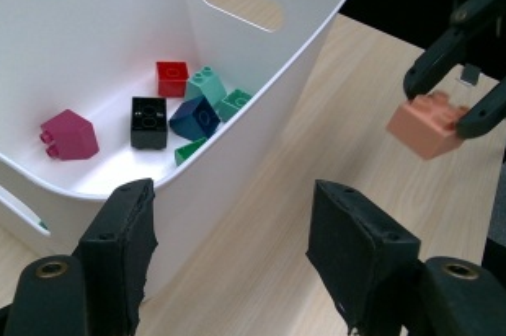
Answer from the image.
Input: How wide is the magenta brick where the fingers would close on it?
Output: About 4.3 cm
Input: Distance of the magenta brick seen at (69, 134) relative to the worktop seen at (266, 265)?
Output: About 18.9 cm
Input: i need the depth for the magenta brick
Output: About 28.7 cm
